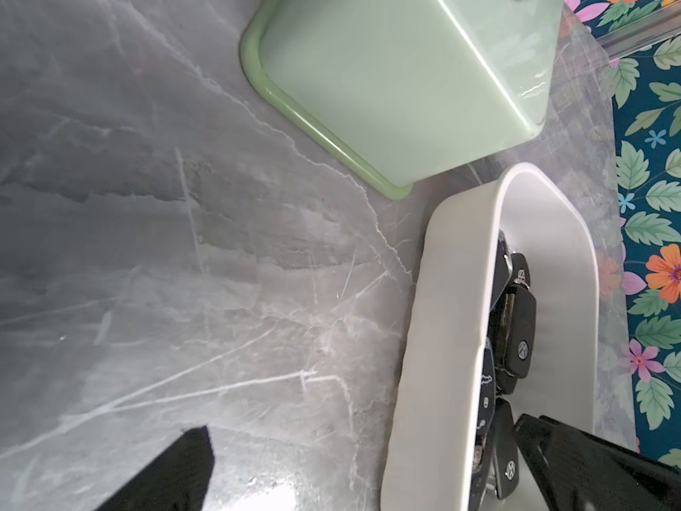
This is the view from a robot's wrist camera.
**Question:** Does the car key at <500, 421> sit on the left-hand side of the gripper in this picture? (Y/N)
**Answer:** N

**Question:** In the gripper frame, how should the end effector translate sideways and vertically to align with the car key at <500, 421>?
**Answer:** 83 mm to the right; 137 mm down

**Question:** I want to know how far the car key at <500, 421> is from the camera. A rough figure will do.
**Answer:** 258 mm

